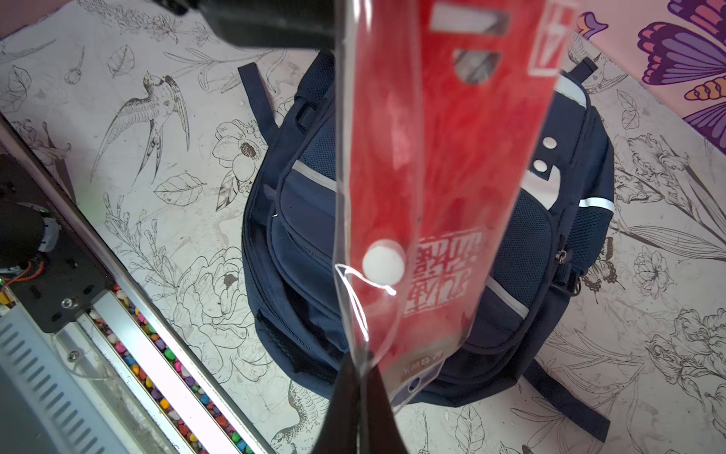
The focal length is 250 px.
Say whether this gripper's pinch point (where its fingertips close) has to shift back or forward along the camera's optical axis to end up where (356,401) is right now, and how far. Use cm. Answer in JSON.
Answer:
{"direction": "back", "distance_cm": 2.4}

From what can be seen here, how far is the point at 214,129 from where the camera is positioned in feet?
1.10

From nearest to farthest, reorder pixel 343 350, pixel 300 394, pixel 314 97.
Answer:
pixel 343 350 → pixel 300 394 → pixel 314 97

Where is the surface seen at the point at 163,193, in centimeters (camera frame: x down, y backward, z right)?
(-3.4, -31.2, -23.6)

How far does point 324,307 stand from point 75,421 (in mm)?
282

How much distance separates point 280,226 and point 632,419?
448mm

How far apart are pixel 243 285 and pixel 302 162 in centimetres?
15.7

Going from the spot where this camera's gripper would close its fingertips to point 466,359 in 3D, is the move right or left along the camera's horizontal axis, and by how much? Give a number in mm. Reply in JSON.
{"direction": "right", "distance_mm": 91}

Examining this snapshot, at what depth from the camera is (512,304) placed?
21.7 cm

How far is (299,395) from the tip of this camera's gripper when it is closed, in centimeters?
22.9

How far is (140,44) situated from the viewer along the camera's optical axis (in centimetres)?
35.3

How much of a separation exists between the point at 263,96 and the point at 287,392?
0.34 meters

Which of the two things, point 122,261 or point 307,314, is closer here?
point 307,314

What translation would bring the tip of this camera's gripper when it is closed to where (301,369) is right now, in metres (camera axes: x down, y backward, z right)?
(0.070, -0.130, -0.049)

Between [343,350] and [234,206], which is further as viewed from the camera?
[234,206]

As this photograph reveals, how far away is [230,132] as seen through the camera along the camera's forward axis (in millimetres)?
336

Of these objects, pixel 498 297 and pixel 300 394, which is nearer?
pixel 498 297

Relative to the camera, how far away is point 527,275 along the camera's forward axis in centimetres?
23.2

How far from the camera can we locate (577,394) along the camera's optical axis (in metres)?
0.30

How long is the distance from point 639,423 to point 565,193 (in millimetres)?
272

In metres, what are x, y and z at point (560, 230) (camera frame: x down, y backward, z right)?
(0.007, -0.248, 0.199)

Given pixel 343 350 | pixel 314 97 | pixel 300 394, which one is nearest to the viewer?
pixel 343 350

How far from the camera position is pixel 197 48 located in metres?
0.36

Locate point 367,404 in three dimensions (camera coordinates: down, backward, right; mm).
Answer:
(46, -69, 3)

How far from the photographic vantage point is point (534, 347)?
0.23m

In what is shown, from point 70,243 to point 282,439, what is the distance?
0.31 m

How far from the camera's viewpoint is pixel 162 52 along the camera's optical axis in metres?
0.35
